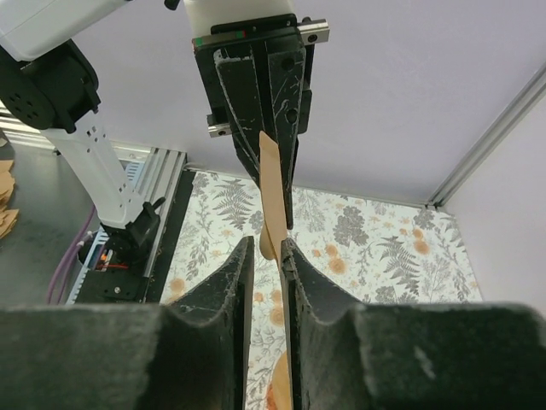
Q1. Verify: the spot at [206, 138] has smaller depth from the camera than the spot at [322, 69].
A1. no

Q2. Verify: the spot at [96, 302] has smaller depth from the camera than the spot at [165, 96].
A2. yes

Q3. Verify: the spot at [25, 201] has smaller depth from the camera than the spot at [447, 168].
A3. yes

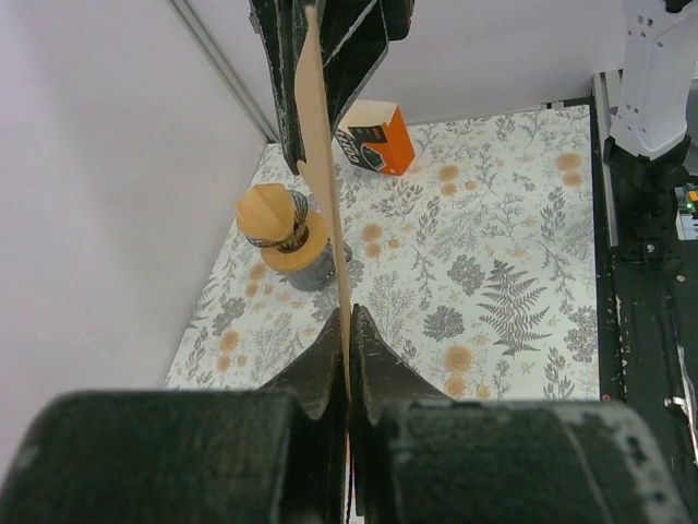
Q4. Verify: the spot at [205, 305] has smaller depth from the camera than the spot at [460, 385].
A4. no

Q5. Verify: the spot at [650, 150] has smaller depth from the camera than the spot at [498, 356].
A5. yes

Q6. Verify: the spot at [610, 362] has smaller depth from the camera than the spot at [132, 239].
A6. yes

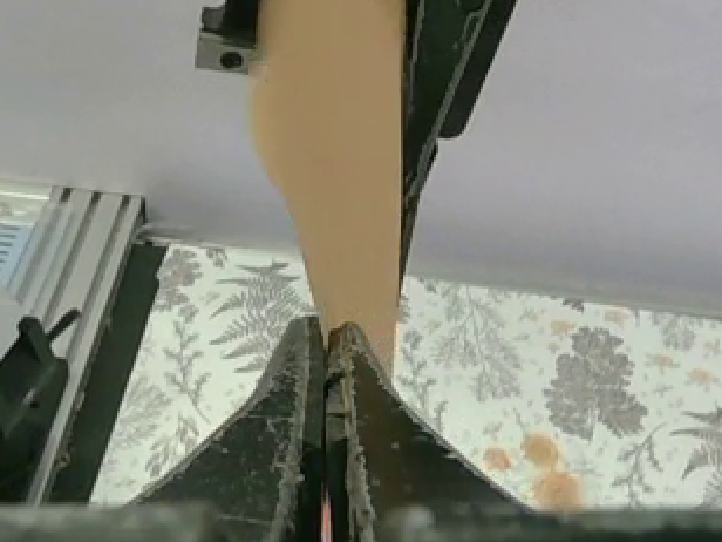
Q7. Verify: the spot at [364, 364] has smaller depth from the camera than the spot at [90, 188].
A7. yes

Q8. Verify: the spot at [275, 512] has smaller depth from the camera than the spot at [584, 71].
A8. yes

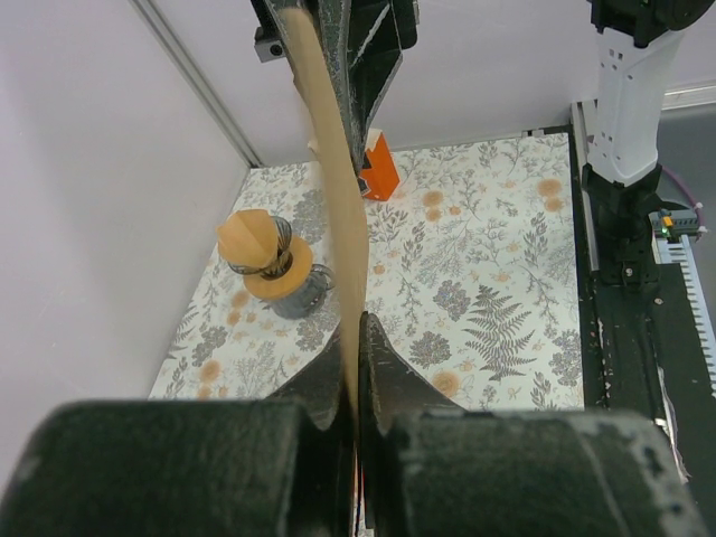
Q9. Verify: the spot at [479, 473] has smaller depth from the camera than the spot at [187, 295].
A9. yes

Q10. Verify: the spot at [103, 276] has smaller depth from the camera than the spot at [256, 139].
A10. yes

